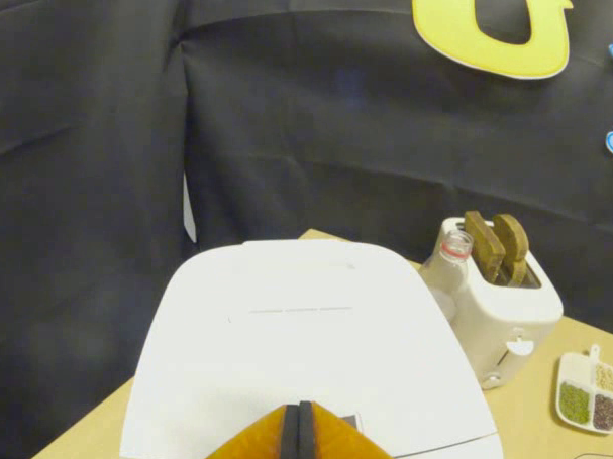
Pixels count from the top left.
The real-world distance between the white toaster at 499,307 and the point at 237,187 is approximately 75 cm.
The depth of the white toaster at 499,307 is 32 cm.
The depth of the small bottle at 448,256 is 34 cm.
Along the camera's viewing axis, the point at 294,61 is 66 cm out.
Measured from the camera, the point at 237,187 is 89 cm away.
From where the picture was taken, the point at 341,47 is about 60 cm away.
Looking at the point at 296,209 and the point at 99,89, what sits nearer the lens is the point at 99,89.
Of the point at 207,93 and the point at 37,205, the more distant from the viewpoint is the point at 207,93.
